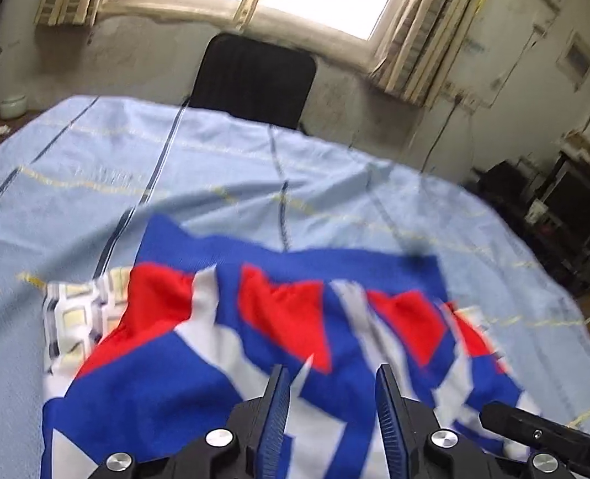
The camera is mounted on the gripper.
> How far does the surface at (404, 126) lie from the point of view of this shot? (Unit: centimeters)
139.3 centimeters
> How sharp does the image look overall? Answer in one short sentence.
The image looks somewhat soft and lacks fine detail.
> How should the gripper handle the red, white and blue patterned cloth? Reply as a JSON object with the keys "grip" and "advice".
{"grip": "gentle pinch on a fold or edge", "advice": "Lift slowly so the cloth does not snag or drag the sheet beneath it."}
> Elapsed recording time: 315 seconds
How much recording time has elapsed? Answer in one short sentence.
The elapsed recording time is 315 seconds.
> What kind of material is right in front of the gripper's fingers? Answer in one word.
Fabric
